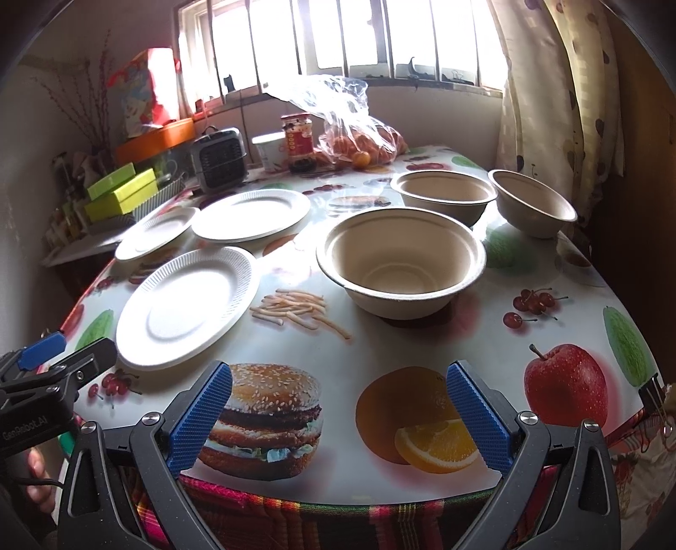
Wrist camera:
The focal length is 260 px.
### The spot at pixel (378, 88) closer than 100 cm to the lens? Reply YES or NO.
YES.

